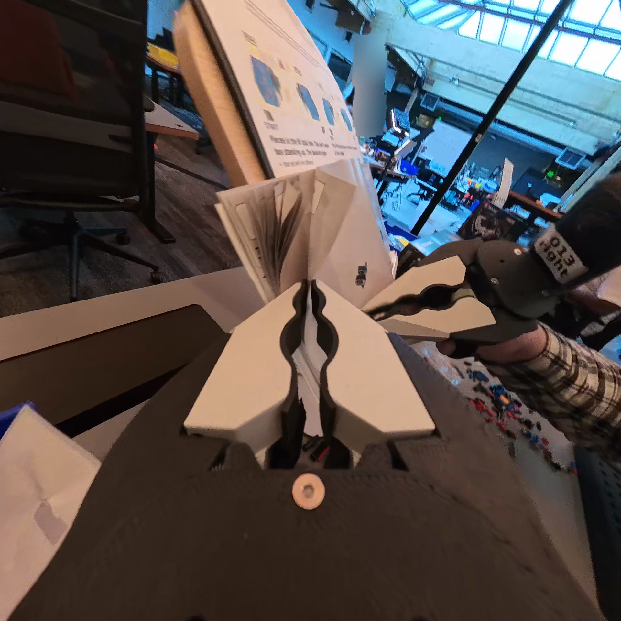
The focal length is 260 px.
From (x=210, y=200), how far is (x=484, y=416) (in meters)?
2.595

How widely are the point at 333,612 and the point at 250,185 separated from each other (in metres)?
0.136

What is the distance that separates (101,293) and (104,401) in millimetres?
1234

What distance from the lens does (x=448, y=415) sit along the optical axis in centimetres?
6.7

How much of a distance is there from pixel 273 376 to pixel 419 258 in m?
0.365

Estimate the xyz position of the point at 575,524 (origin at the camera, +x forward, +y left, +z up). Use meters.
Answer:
(0.365, -0.372, -0.300)

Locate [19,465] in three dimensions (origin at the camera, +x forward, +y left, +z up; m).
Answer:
(0.149, 0.167, -0.089)

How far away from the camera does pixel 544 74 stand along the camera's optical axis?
489.2 cm

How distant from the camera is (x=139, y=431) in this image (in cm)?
6.4

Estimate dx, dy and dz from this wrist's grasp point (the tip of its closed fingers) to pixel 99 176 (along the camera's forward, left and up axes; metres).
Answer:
(0.801, 0.773, 0.474)

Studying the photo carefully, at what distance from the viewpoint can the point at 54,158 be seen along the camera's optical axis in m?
0.852

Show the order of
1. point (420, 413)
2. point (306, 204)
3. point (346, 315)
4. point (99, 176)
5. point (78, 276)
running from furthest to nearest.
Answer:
point (78, 276), point (99, 176), point (306, 204), point (346, 315), point (420, 413)

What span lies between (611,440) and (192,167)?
346.3 cm

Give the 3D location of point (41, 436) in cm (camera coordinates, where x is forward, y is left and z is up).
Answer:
(14.9, 15.4, -7.2)

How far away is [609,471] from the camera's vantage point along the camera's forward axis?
44.4cm

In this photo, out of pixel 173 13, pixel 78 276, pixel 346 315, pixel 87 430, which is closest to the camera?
pixel 346 315

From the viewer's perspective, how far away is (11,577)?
0.469 feet

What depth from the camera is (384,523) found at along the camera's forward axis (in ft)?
0.148

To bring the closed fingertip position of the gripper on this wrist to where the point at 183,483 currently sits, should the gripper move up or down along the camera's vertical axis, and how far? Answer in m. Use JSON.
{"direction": "down", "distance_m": 0.049}

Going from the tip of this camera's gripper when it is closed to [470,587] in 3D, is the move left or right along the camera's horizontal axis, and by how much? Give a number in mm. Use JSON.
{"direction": "right", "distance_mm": 24}

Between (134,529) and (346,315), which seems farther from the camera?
(346,315)

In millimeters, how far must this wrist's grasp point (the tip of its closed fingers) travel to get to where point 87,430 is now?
265

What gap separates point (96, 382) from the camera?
0.280 meters

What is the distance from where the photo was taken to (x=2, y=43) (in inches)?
24.89

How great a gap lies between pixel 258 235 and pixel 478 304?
178 millimetres

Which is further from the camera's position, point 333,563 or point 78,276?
point 78,276

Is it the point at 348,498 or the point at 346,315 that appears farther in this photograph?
the point at 346,315
